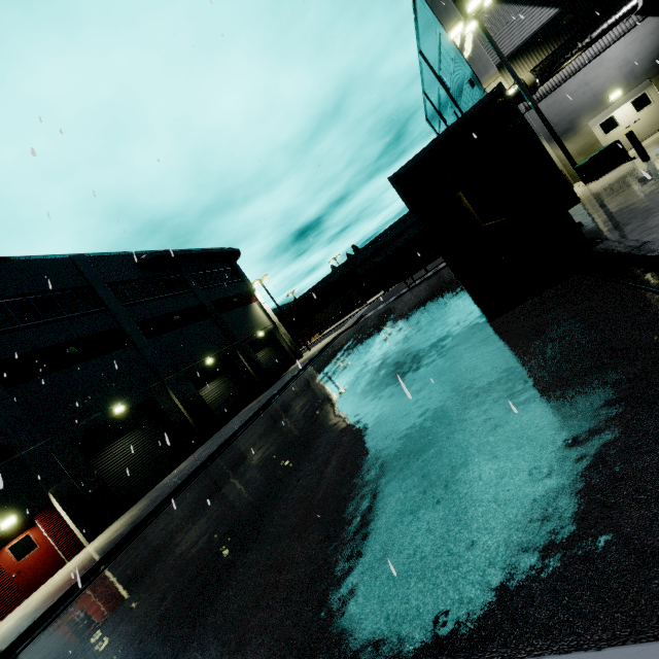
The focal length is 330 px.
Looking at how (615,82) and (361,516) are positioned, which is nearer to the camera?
(361,516)

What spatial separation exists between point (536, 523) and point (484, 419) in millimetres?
1784

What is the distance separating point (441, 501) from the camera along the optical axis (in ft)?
11.3

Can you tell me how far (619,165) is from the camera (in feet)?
46.5

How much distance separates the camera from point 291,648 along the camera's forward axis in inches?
119

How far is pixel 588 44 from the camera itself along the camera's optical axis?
53.6 ft

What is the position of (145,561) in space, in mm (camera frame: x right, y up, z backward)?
(-4497, -5682, -8062)

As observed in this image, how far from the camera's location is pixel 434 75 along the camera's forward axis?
2631cm

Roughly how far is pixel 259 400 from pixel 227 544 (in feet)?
59.6

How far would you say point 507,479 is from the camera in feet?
10.4

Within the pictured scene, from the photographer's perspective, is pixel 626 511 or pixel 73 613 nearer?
pixel 626 511

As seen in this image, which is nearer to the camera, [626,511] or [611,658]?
[611,658]

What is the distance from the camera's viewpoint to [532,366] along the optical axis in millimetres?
4707

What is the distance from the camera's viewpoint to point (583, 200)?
12.4m

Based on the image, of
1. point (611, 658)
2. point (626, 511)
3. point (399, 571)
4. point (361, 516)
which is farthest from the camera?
point (361, 516)

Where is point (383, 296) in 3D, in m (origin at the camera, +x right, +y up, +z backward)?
(8.16, 5.05, -49.75)

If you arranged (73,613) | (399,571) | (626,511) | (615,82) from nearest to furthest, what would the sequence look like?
(626,511) < (399,571) < (73,613) < (615,82)

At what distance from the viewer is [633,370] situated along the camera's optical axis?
3.38 meters

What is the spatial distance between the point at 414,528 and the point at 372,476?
1.49 metres

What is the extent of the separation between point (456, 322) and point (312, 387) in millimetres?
8074

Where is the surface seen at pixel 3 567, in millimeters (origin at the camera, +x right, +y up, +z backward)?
(-12216, -8936, -12352)

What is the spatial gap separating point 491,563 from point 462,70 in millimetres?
26831

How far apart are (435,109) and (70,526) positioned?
42.5 m
